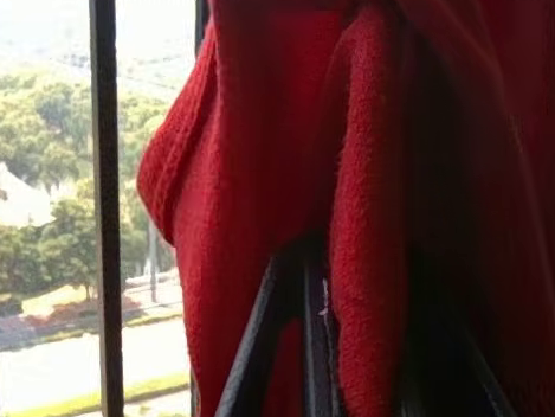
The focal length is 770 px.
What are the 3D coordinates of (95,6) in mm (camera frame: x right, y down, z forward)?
(-165, -181, 719)

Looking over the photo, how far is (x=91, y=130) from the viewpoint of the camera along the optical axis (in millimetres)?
760

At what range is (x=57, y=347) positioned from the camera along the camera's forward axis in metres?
0.790

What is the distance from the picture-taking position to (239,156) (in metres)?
0.130

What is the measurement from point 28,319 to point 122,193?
0.157 m

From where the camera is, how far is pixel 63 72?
0.732m

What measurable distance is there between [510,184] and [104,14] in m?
0.653

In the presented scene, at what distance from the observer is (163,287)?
2.763ft

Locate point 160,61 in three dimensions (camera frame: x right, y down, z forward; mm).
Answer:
(-116, -144, 781)

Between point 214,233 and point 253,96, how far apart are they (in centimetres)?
2.4

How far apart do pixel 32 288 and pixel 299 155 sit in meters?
0.681

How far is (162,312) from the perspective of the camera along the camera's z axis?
0.843 m

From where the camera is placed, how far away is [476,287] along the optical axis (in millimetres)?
124

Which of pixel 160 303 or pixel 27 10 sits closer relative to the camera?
pixel 27 10

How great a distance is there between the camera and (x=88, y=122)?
0.758 metres

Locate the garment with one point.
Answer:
(348, 88)
